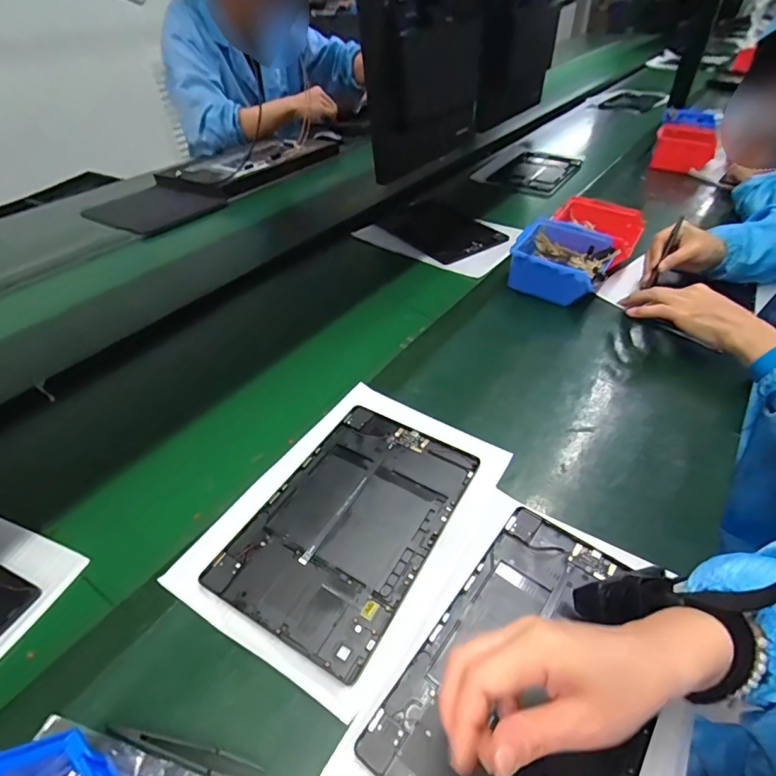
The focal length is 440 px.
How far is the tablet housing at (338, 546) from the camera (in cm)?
41.4
